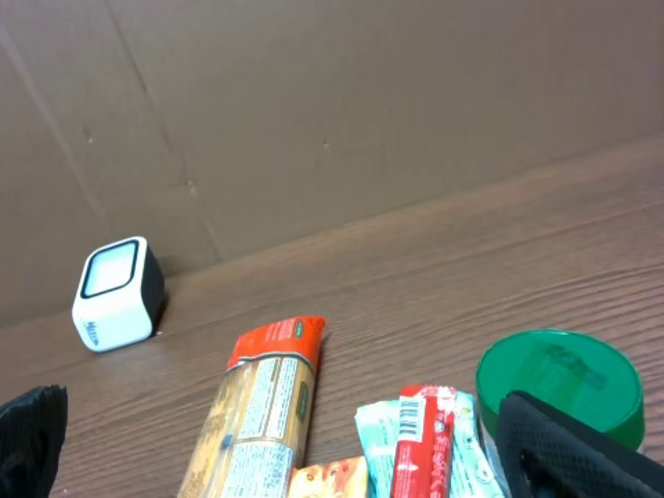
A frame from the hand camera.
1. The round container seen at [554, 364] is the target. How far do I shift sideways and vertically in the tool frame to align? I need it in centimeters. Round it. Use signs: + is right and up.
[12, -6]
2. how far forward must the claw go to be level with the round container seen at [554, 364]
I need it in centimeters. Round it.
9
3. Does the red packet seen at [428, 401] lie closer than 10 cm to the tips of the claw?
No
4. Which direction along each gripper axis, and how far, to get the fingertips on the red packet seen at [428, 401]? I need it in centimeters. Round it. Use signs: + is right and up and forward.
[9, -13, 14]
